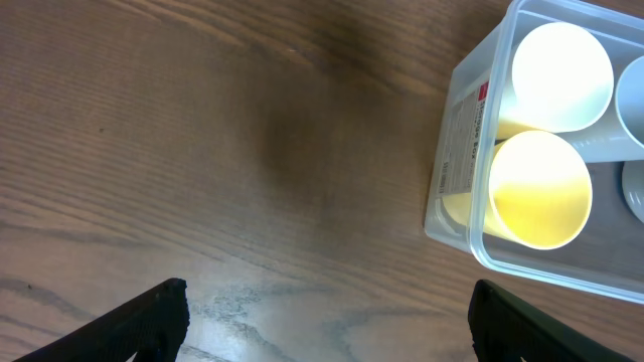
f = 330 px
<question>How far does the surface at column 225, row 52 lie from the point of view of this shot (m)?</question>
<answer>around 0.281 m</answer>
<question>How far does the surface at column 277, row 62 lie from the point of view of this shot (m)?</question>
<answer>around 0.286 m</answer>
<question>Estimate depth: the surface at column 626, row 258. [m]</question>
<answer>around 0.314 m</answer>
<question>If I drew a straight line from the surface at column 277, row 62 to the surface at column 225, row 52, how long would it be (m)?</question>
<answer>around 0.044 m</answer>
